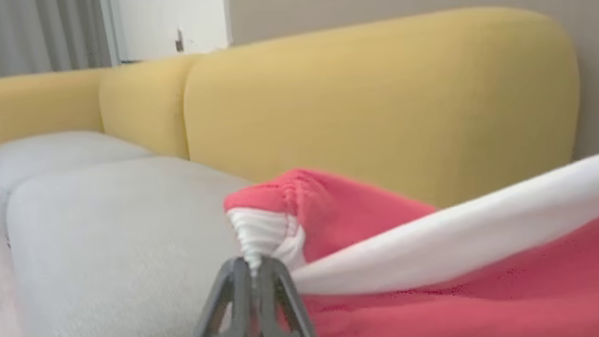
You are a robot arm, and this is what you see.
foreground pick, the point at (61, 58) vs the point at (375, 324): The point at (375, 324)
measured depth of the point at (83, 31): 3296 millimetres
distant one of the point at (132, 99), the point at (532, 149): The point at (132, 99)
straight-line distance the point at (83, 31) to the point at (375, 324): 3668 millimetres
